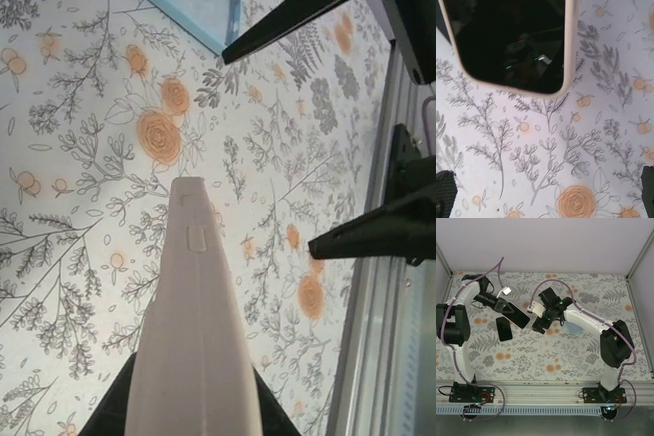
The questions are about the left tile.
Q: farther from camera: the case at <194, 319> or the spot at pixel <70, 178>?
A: Of the case at <194, 319> and the spot at pixel <70, 178>, the one with the larger depth is the spot at pixel <70, 178>.
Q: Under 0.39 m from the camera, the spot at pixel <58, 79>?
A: Yes
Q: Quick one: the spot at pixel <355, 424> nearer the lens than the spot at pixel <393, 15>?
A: No
